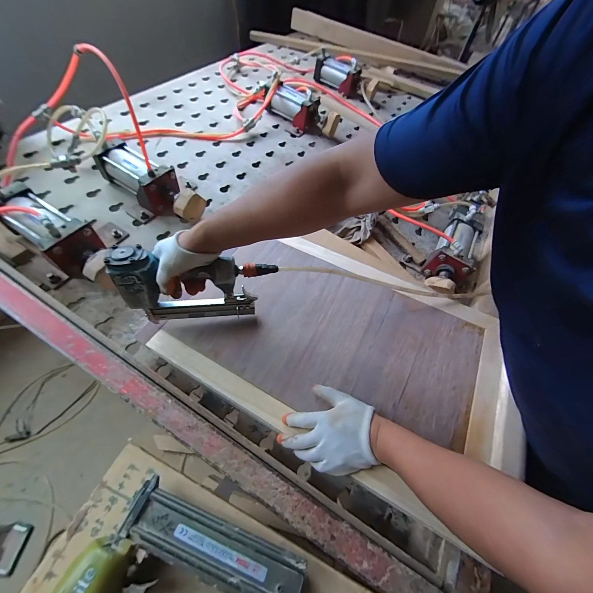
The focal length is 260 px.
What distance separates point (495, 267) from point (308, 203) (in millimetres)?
246

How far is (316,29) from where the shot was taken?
144.0 cm

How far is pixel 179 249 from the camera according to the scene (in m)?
0.393

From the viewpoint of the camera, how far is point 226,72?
46.93 inches

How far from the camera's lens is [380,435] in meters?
0.385

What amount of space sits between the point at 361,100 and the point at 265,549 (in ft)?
5.390

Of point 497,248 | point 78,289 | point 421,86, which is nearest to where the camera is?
point 497,248

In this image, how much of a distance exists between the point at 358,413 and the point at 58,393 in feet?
4.658

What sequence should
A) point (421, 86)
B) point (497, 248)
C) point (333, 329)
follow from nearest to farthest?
point (497, 248) → point (333, 329) → point (421, 86)

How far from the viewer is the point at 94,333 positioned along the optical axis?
48.4 cm

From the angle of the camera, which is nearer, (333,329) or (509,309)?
(509,309)

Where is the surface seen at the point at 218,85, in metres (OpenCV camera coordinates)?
(-0.338, -0.922, 1.154)

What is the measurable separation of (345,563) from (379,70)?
1980mm

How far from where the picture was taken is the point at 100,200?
0.763 meters

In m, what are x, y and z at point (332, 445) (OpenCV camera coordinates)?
(0.054, 0.224, 0.397)

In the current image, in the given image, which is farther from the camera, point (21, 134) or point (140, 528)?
point (21, 134)

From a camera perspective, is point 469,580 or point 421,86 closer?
point 469,580

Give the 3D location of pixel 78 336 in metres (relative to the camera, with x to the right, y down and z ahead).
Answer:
(-0.377, 0.070, 0.457)

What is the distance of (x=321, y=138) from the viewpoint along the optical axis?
1.071 metres

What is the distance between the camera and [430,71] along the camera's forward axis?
149.9 cm

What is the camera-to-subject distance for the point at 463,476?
27.8cm

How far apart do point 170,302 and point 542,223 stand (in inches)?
21.36

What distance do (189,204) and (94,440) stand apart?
104.4 centimetres
